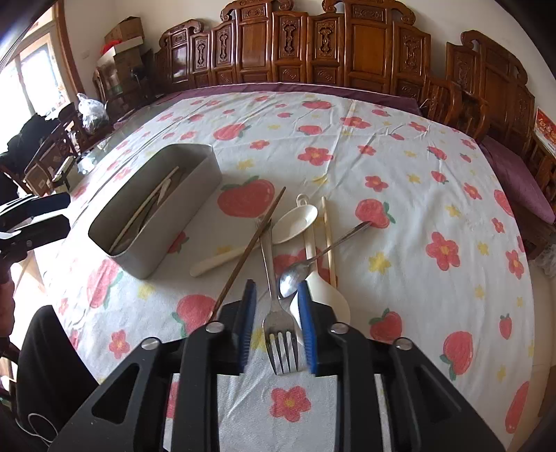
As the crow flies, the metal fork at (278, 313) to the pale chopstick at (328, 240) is 10 cm.
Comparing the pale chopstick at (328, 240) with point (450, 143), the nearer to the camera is the pale chopstick at (328, 240).
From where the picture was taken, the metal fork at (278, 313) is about 19 cm away.
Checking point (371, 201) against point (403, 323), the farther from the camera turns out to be point (371, 201).
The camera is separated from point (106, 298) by 21 cm.
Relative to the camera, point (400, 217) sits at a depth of 24 cm.
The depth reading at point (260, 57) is 100 cm.
